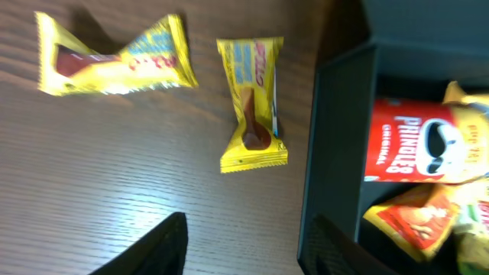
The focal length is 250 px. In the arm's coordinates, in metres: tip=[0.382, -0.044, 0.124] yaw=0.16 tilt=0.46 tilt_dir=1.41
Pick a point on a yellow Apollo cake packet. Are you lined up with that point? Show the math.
Yellow Apollo cake packet: at (255, 150)
Going straight down, the gripper lands at: (222, 173)
Offset right in the picture ≈ 0.023 m
Offset up in the picture ≈ 0.023 m
Picture right, in the arm's axes = (cos(yaw), sin(yaw)) = (cos(0.16), sin(0.16)) = (0.987, 0.159)
Picture up, in the arm's axes = (-sin(yaw), cos(yaw)) = (-0.159, 0.987)
Move = offset right * picture right + offset up * picture up = 0.023 * (0.987, 0.159) + 0.023 * (-0.159, 0.987) = (0.019, 0.026) m
Goal = tip + move = (0.382, -0.044) + (0.019, 0.026) = (0.401, -0.018) m
Length of the move = sqrt(0.019^2 + 0.026^2) = 0.032 m
Lined up (within 0.02 m)? 0.032 >= 0.02, so no
